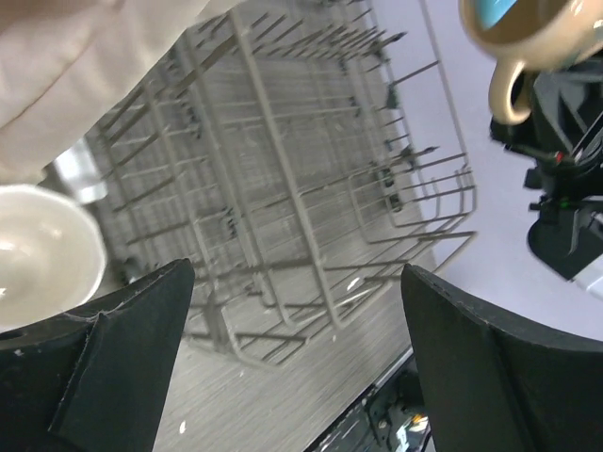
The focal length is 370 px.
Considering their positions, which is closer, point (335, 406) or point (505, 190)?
point (335, 406)

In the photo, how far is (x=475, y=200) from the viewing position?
745 millimetres

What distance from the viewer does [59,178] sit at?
307mm

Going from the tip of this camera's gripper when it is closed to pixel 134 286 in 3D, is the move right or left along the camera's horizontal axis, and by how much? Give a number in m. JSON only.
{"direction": "left", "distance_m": 0.048}

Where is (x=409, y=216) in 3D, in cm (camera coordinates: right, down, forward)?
(22.1, -2.4, 75.4)

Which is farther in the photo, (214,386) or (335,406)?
(335,406)

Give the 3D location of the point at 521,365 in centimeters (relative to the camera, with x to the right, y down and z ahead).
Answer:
(4.2, 2.6, 7.0)

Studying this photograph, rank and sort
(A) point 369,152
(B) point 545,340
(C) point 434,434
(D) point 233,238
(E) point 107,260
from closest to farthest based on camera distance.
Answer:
1. (B) point 545,340
2. (C) point 434,434
3. (E) point 107,260
4. (D) point 233,238
5. (A) point 369,152

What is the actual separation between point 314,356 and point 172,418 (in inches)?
7.96

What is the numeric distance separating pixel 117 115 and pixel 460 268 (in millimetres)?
718

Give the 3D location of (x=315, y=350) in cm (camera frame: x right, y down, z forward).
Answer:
(1.9, 16.7, 50.0)

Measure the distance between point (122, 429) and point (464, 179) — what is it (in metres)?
0.772

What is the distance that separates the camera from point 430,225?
0.812 m

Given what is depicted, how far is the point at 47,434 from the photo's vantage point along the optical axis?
6.9cm

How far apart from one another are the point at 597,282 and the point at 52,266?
49.6 cm

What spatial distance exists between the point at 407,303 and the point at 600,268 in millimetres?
341

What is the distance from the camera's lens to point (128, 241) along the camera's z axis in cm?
35.4

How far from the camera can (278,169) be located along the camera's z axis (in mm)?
518

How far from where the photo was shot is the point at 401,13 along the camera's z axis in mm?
742

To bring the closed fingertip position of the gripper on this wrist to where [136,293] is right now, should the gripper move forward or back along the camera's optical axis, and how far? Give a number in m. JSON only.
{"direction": "back", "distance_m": 0.044}

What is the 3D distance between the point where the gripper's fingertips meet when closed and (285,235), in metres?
0.354

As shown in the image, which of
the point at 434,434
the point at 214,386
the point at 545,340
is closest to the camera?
the point at 545,340

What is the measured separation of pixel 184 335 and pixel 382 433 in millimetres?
355

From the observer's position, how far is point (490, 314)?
0.093 metres

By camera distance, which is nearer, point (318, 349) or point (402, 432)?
point (318, 349)

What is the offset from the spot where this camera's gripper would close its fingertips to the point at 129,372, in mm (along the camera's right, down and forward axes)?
(-43, 21, -54)

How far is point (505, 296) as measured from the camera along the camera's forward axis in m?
0.760
